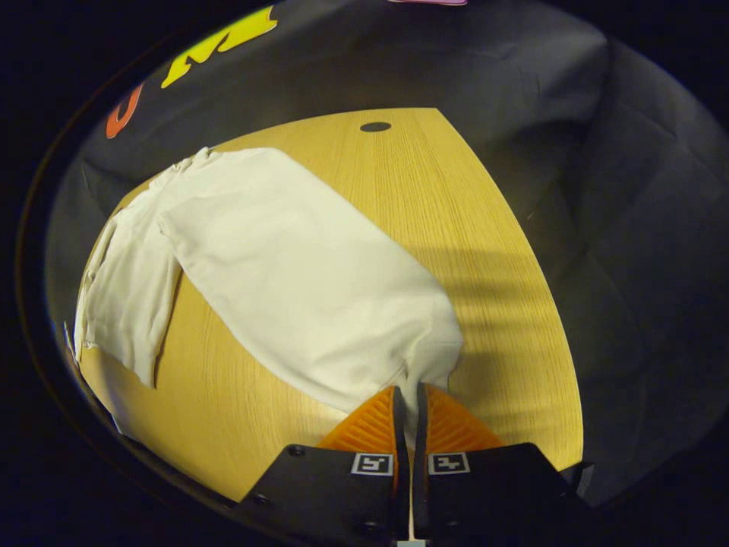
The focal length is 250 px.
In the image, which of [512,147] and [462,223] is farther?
[512,147]

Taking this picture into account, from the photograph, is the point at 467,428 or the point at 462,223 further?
the point at 462,223

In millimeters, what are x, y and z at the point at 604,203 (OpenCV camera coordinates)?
(460, -170, 284)

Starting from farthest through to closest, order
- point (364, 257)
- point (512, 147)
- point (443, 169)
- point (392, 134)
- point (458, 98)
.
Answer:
point (512, 147) → point (458, 98) → point (392, 134) → point (443, 169) → point (364, 257)

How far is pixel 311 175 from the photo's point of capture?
0.287m

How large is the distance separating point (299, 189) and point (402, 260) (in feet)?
0.549

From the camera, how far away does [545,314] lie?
152 millimetres

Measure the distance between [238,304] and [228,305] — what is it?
13mm

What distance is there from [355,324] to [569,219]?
0.559m

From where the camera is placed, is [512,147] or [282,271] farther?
[512,147]

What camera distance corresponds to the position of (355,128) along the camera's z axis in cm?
37.5

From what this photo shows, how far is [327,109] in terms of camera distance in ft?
1.505

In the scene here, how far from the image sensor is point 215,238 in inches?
9.44

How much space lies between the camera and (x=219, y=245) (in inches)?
9.14

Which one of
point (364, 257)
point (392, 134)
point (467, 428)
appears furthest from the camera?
point (392, 134)

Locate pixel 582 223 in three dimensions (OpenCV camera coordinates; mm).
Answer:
(462, -131, 359)

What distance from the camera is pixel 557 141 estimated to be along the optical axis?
1.202 feet

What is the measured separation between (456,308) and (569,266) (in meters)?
0.462

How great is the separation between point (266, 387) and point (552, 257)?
641 mm

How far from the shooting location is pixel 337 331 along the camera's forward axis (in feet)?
0.548

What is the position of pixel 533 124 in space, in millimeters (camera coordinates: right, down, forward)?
(368, -412, 363)

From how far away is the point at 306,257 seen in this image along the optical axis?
0.208 meters

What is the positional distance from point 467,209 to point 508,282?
9.7 centimetres
